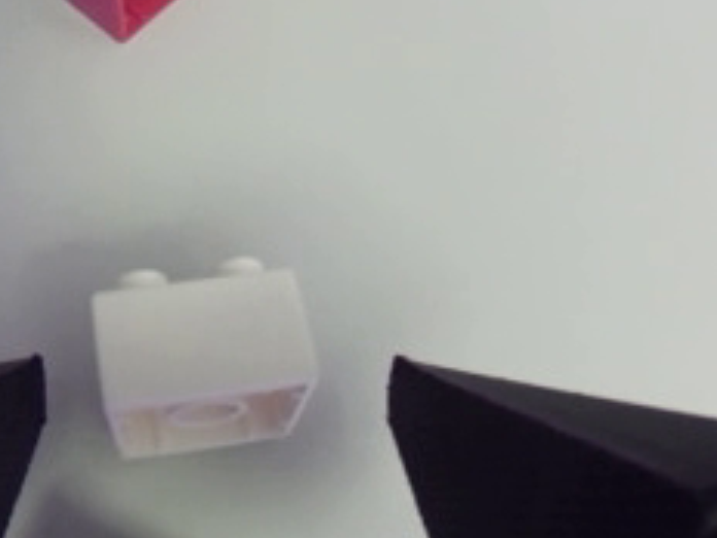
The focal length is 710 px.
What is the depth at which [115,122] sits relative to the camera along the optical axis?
14.1 cm

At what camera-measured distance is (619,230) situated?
16.5 centimetres

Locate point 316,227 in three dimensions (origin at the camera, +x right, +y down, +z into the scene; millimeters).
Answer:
(-9, -9, 146)

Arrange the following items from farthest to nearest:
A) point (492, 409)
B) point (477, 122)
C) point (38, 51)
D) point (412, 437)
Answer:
point (477, 122), point (38, 51), point (412, 437), point (492, 409)

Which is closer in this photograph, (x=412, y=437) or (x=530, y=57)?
(x=412, y=437)

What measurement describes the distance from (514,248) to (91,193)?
9.3cm

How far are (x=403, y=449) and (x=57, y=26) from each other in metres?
0.118

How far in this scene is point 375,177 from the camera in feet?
0.500

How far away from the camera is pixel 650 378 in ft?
0.516

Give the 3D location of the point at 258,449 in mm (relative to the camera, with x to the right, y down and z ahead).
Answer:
(-19, 35, 133)

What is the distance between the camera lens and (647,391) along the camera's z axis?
15.6cm

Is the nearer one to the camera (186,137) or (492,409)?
(492,409)

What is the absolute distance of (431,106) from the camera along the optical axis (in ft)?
0.526

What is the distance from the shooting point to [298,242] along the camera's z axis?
0.475 ft

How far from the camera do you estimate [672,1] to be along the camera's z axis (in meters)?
0.192

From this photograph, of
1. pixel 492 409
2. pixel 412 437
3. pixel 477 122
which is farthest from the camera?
pixel 477 122

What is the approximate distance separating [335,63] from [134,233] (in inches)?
2.38

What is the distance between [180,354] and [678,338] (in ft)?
0.404

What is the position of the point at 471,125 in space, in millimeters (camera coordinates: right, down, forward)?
(27, -33, 162)

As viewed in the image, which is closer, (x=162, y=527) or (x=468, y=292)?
(x=162, y=527)

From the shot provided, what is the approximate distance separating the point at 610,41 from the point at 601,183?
4.4cm

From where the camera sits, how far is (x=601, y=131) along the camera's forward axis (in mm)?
171
